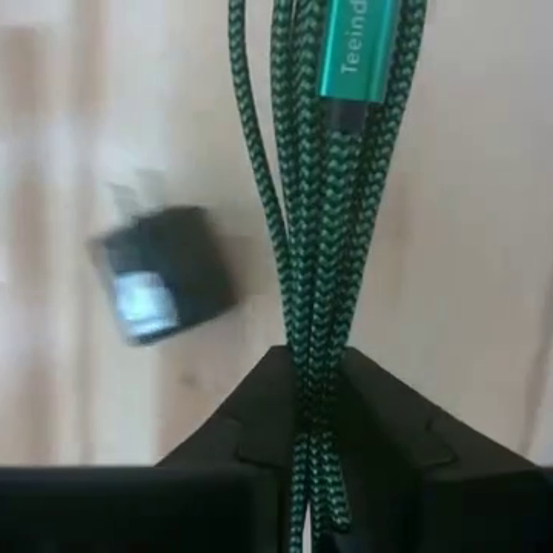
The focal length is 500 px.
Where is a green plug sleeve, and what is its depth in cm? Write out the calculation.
Position in the image: (358, 62)
Endpoints: (323, 44), (392, 53)
Span in pixels = √((392 − 323)² + (53 − 44)²) = 70 px
Actual span ≈ 1.1 cm
Depth = focal length × actual span / span in pixels = 500 × 1.1 / 70 = 7.9 cm
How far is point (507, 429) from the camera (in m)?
0.148
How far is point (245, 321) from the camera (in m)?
0.181
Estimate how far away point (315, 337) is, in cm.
9.2
